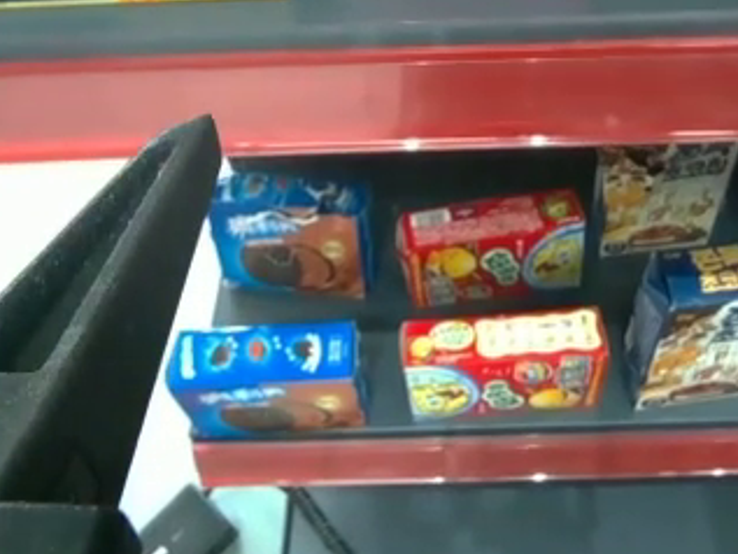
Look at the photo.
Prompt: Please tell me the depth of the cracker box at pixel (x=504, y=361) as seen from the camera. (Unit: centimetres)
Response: approximately 49.9 cm

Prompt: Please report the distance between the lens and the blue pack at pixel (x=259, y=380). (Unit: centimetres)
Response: approximately 49.2 cm

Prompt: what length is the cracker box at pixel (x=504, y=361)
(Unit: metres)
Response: approximately 0.133 m

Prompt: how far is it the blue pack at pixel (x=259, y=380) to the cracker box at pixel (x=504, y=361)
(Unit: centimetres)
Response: approximately 15.9 cm

